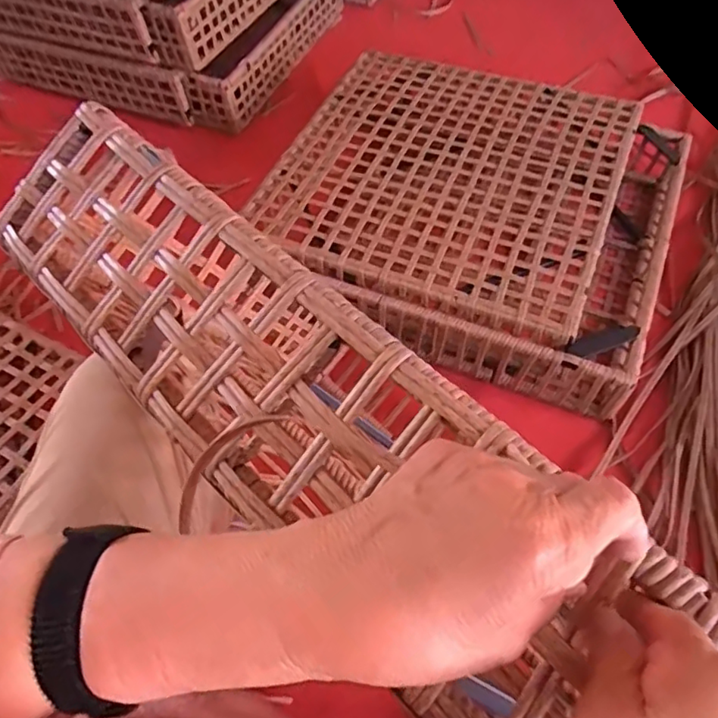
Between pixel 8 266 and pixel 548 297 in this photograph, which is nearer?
pixel 548 297

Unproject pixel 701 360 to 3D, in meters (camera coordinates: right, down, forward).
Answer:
(0.602, 0.002, 0.989)

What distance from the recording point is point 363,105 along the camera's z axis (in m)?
1.20

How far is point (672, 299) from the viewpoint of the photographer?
1075 millimetres

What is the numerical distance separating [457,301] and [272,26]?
93.5cm

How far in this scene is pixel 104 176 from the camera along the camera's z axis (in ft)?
1.41

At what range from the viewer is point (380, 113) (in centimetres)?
118.9

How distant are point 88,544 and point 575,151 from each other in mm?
1119

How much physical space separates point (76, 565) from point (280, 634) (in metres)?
0.09

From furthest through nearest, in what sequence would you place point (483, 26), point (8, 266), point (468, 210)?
1. point (483, 26)
2. point (8, 266)
3. point (468, 210)

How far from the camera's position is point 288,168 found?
1.10m

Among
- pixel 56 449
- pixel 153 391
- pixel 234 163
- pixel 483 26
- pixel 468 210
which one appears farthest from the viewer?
pixel 483 26

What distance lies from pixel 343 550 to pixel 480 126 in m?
1.11

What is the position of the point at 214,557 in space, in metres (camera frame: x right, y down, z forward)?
(-0.058, 0.080, 0.227)

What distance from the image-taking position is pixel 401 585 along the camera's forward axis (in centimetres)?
19.2

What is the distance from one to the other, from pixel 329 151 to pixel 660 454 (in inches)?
32.05

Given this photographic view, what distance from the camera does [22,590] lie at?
225 mm

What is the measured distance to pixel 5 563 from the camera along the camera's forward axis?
9.18 inches

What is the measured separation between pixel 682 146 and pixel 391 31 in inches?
36.77

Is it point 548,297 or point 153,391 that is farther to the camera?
point 548,297

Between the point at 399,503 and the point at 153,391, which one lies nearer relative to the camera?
the point at 399,503

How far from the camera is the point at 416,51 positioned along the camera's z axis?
65.72 inches

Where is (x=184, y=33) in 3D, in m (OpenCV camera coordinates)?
(-0.377, -0.702, 1.214)
